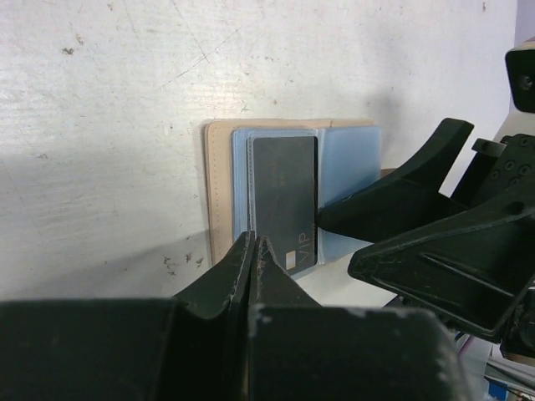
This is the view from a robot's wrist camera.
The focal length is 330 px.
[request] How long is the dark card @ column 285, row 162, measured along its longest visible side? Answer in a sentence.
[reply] It's 80 mm long.
